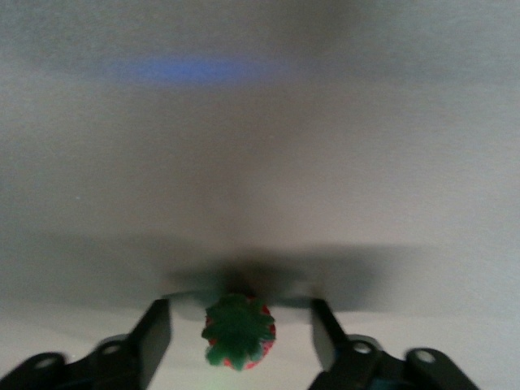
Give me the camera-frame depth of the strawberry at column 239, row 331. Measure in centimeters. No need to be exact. 13
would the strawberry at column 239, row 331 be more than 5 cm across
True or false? false
